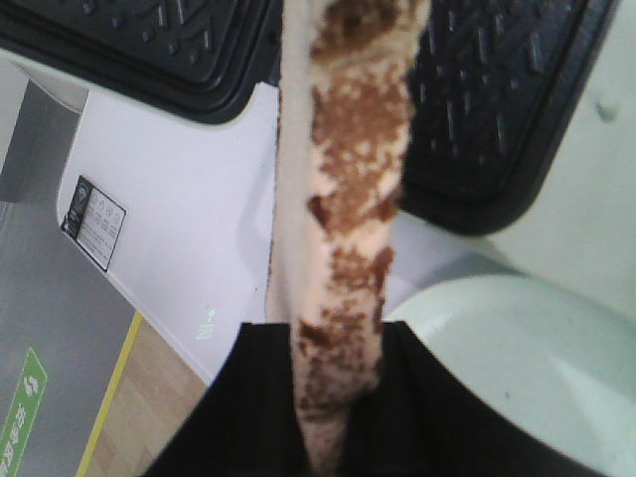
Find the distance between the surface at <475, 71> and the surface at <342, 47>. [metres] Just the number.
0.175
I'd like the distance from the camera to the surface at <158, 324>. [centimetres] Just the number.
43.5
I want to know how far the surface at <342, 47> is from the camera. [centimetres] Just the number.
6.3
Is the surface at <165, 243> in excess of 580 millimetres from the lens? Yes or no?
No.
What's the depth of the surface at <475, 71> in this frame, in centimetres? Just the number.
21.8
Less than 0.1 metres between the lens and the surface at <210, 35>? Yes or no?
No.
